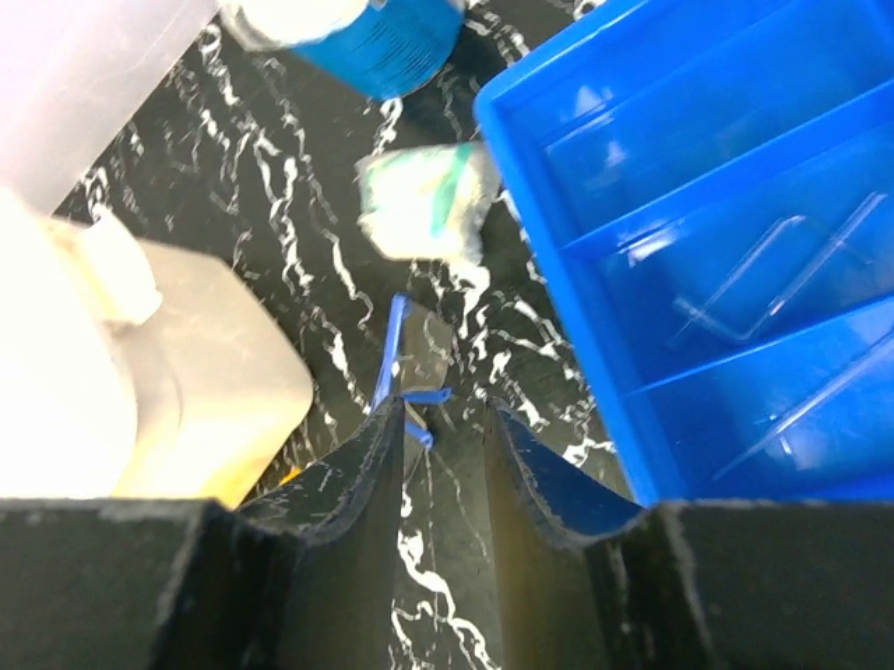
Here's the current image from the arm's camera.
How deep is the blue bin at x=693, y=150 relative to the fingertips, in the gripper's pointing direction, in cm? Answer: 20.2 centimeters.
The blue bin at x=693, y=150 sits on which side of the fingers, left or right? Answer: Right.
